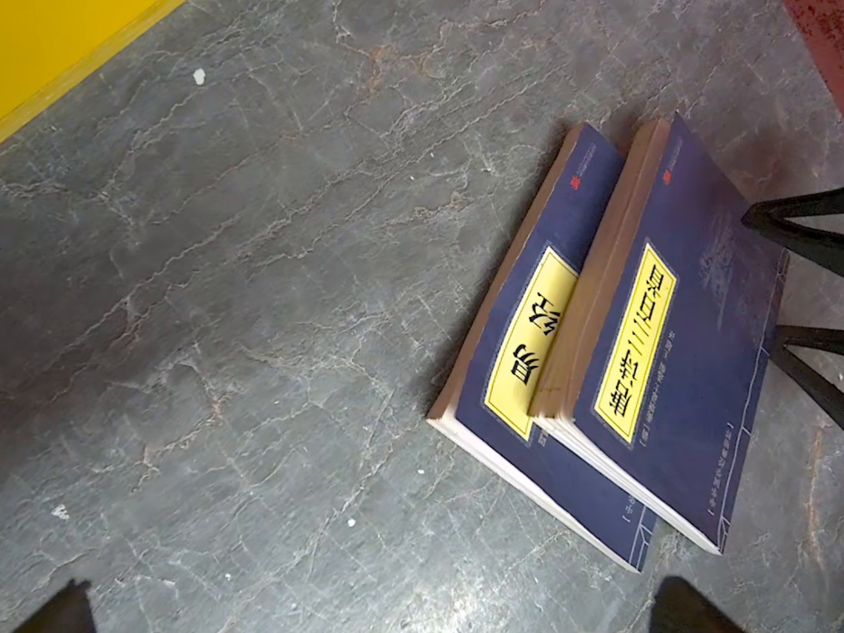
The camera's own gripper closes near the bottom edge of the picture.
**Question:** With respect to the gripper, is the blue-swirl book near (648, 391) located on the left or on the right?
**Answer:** right

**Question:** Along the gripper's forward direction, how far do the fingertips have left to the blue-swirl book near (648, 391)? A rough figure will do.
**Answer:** around 17 centimetres

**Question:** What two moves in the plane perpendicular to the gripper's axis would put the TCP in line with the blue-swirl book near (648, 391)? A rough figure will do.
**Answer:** 14 centimetres to the right; 8 centimetres down

